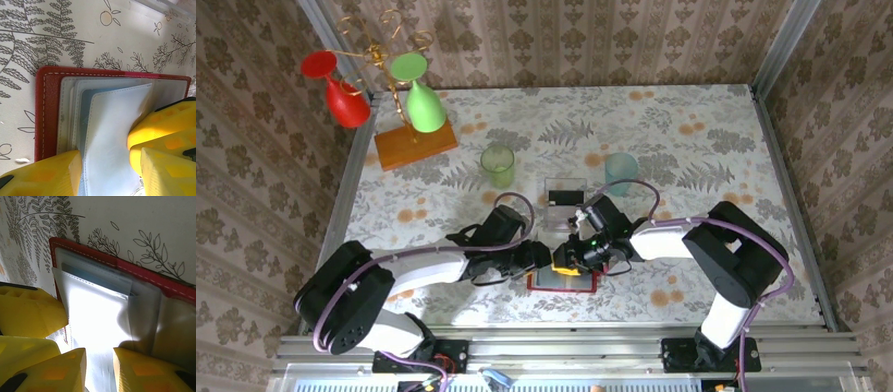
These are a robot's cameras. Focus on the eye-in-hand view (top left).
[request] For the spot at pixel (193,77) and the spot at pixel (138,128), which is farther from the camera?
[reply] The spot at pixel (193,77).
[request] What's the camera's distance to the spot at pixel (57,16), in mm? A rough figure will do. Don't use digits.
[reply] Seventy-six millimetres.
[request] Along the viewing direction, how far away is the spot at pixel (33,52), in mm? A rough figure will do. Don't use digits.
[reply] Seventy-five millimetres.
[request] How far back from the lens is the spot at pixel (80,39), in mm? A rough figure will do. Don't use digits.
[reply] Eighty-seven millimetres.
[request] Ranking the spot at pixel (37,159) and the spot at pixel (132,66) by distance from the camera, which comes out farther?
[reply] The spot at pixel (132,66).
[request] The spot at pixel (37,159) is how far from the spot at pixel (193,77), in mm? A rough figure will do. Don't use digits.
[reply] One hundred seventy-nine millimetres.
